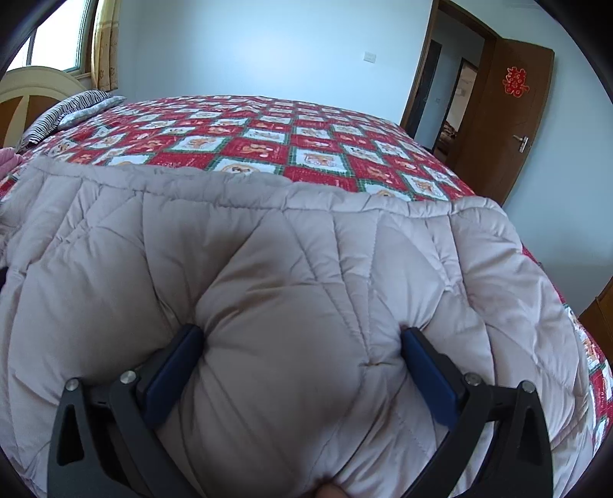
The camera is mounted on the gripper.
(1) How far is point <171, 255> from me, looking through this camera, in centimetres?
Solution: 10.8 cm
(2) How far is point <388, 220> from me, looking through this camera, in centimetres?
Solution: 13.6 cm
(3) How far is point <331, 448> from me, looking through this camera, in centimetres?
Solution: 6.4 cm
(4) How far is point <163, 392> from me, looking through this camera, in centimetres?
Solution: 6.2 cm
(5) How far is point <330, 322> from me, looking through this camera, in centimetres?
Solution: 9.2 cm
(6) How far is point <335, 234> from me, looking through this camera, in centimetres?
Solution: 12.5 cm
